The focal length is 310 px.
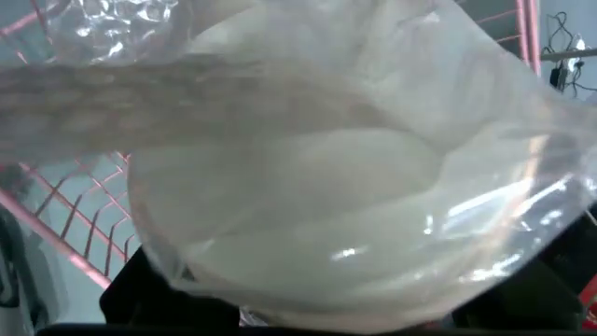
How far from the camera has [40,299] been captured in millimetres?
870

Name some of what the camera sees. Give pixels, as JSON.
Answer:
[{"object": "roll pack", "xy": [317, 187]}]
